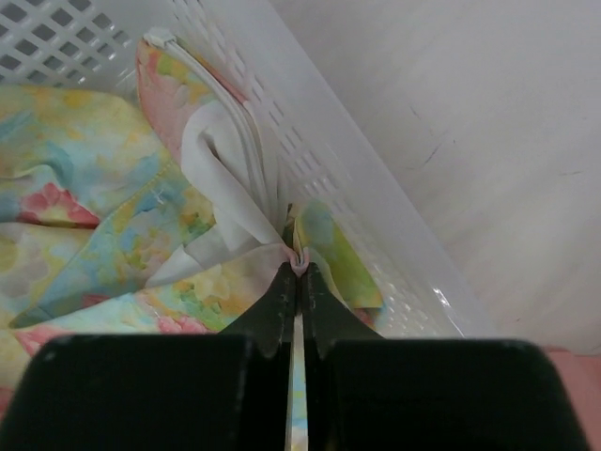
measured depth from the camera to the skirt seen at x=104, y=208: 7.8in
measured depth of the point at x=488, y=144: 8.5in
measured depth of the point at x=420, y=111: 8.4in
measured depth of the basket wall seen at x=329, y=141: 4.4in
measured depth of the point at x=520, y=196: 8.7in
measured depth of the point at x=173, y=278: 6.7in
